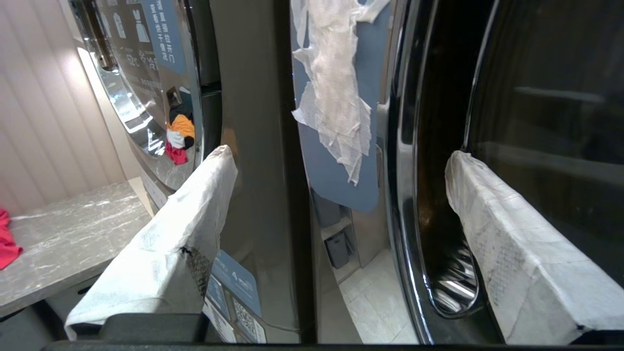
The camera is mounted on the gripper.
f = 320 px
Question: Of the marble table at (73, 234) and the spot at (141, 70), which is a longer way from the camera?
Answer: the marble table at (73, 234)

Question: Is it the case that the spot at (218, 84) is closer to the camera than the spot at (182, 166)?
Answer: yes

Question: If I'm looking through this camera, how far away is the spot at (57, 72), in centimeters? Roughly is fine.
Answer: 115 centimeters

